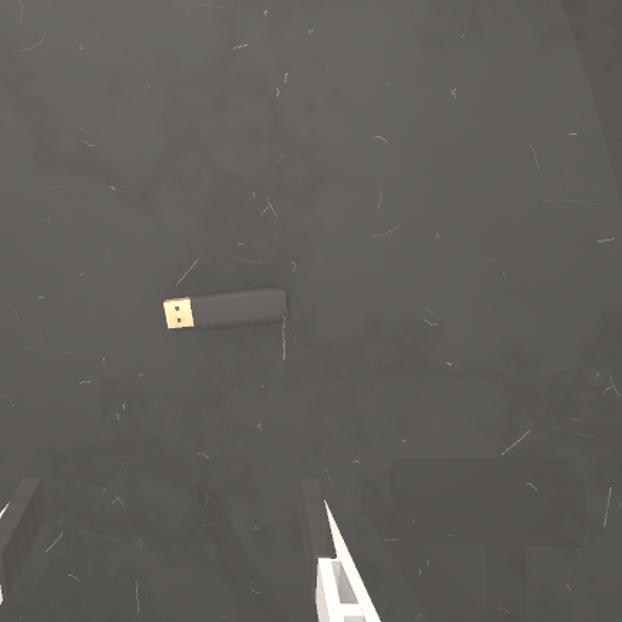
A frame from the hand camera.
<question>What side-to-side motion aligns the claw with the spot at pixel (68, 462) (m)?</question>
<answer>left by 0.066 metres</answer>
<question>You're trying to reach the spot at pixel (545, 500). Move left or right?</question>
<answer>right</answer>
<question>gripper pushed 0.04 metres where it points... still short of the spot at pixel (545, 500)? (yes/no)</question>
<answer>yes</answer>
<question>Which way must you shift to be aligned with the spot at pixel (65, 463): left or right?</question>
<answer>left</answer>
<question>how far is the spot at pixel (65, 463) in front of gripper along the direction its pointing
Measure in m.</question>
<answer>~0.106 metres</answer>
